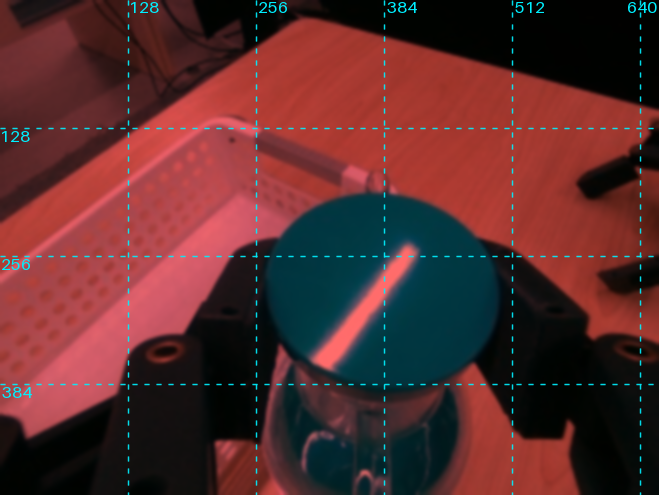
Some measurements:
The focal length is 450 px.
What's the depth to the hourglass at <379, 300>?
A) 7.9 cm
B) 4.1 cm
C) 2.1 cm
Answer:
A
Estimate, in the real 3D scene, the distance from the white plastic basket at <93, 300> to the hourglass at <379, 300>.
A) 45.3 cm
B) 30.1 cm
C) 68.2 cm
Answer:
B
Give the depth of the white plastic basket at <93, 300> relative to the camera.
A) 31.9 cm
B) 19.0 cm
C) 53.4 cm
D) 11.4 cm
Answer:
A
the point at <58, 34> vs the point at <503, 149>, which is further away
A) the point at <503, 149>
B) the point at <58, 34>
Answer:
B
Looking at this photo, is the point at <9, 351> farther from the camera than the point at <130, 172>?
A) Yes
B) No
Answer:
B
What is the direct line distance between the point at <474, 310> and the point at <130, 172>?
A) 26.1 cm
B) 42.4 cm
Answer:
B
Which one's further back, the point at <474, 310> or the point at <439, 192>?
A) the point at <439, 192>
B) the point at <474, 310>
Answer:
A
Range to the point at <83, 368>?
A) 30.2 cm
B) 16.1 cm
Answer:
A
